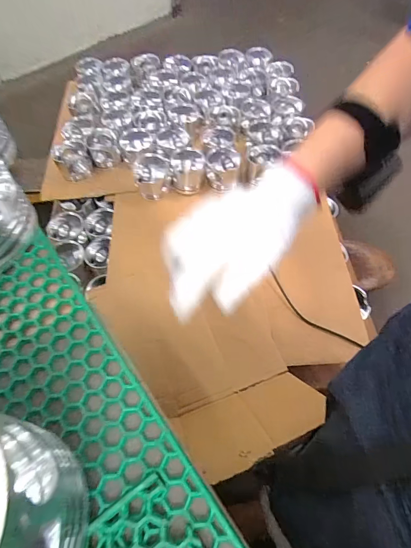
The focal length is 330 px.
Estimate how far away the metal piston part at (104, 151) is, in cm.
89.0
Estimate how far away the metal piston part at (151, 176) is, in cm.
82.8
